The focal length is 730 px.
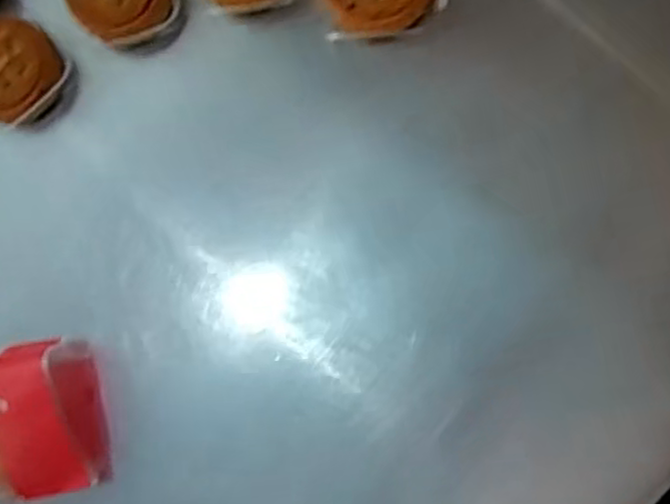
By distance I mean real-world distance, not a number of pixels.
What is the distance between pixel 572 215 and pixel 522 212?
0.033m

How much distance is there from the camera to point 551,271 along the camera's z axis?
48.9 cm

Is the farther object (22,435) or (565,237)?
(565,237)

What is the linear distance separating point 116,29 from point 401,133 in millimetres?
199

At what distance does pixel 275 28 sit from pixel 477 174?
16.3 cm

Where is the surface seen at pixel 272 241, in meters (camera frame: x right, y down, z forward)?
(-0.041, -0.007, 0.477)

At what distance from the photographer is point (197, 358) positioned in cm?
47.0

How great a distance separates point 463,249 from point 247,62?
18.7 cm

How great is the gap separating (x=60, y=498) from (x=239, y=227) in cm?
20.4

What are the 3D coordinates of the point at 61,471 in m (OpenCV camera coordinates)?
(-0.168, 0.135, 0.444)

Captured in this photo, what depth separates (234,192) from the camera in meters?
0.479

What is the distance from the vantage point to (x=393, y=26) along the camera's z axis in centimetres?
45.2

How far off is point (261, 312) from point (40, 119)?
7.97 inches

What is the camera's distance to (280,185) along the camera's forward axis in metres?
0.479

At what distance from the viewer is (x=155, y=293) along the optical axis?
476mm

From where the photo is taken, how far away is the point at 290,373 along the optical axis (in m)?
0.468

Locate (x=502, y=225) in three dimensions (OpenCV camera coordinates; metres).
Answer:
(0.111, -0.017, 0.488)

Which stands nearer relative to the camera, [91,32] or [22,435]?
[22,435]

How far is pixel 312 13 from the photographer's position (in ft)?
1.579

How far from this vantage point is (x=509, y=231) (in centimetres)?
48.8

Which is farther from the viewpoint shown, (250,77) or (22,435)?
(250,77)
